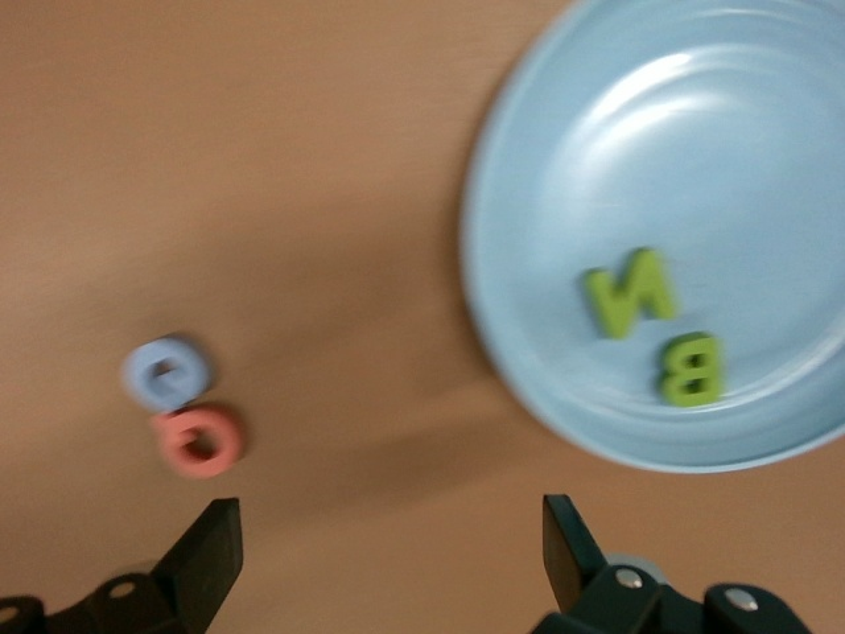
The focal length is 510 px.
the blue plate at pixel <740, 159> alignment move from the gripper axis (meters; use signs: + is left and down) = (-0.135, -0.118)
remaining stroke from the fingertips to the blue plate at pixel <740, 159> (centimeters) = 4.9
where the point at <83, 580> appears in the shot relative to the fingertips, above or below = below
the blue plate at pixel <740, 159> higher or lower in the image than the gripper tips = higher
